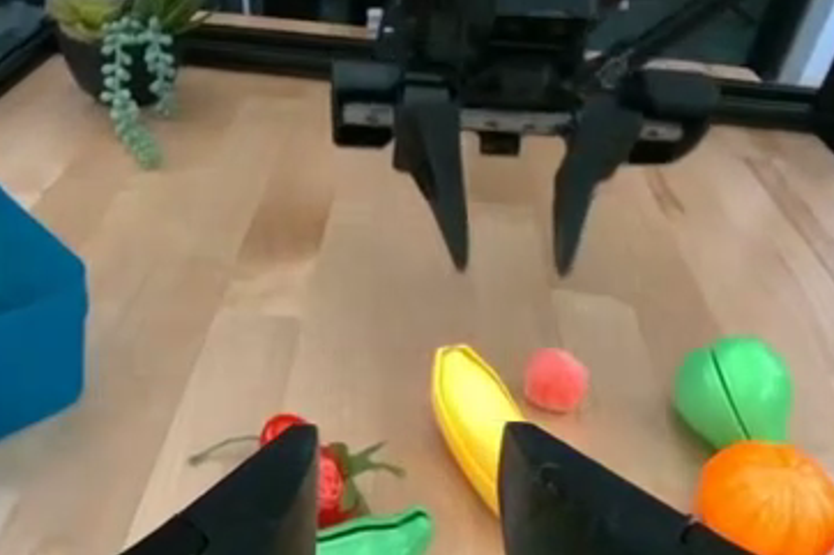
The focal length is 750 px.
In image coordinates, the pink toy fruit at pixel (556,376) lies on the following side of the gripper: right.
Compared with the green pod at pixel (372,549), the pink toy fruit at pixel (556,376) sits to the right in the photo.
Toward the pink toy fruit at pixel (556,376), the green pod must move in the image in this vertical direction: up.
